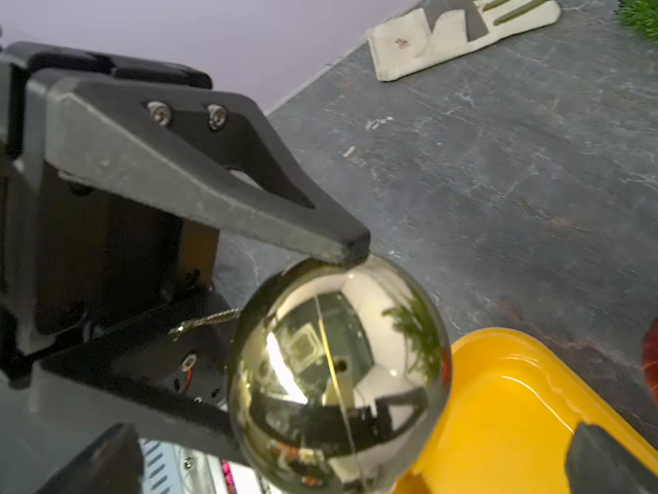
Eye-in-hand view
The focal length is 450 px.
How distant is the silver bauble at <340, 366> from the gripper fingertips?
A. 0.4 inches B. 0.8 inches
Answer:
B
